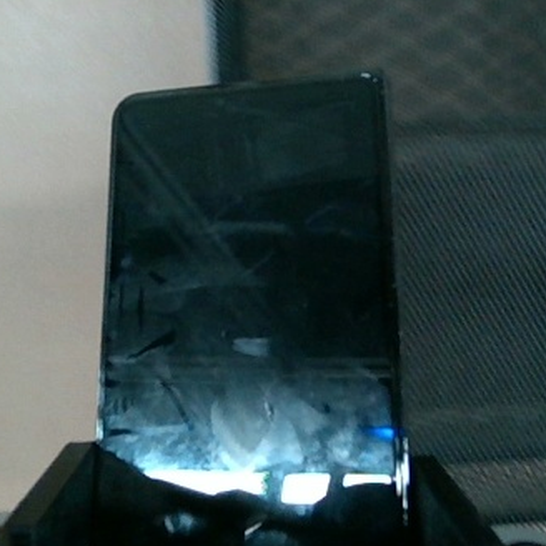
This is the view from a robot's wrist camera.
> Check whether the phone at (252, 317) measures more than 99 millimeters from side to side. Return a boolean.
false
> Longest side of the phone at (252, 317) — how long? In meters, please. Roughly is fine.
about 0.09 meters
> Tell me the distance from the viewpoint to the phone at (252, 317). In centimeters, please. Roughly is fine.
about 15 centimeters
